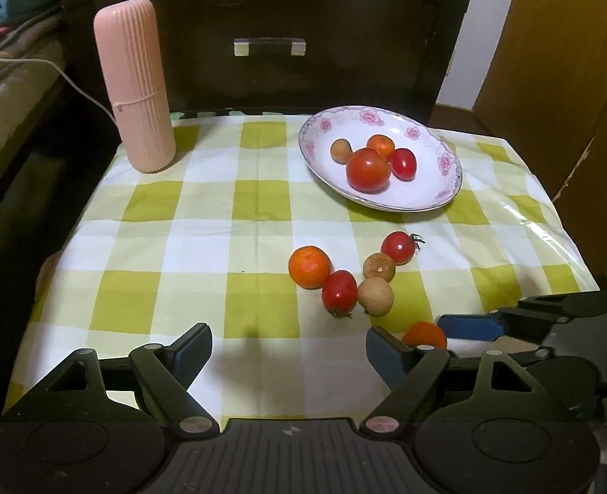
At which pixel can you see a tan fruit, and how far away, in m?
[341,151], 0.327 m

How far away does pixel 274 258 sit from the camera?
264mm

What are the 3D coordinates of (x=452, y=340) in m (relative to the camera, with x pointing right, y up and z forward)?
(0.123, -0.075, 0.232)

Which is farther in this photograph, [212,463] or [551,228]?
[551,228]

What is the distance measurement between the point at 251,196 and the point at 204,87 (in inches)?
7.94

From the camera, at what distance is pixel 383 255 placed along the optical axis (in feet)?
0.829

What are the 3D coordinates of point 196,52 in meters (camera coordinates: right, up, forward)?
(-0.133, 0.251, 0.336)

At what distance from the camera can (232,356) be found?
209 mm

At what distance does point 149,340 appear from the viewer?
0.206 metres

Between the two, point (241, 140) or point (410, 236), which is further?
point (241, 140)

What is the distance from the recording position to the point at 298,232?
0.932ft

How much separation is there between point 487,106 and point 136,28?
0.987 metres

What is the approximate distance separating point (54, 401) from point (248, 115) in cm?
40.0

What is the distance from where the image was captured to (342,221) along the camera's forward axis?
298 millimetres

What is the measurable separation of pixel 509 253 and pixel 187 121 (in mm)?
423

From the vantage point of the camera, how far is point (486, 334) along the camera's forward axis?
0.595ft

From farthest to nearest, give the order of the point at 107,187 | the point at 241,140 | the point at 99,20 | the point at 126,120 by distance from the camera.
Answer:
the point at 241,140 > the point at 107,187 > the point at 126,120 > the point at 99,20

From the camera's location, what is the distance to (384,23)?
339 mm
